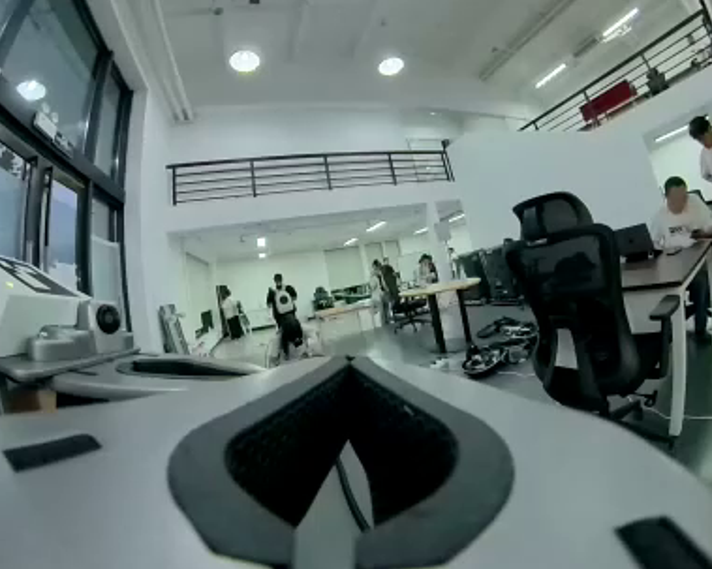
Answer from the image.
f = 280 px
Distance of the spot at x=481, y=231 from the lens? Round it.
~588 centimetres
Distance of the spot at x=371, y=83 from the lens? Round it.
~567 centimetres
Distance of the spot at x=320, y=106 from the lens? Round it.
~540 centimetres
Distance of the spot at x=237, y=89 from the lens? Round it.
~477 centimetres
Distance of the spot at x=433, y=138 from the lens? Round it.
~649 centimetres
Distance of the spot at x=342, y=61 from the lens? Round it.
~527 centimetres
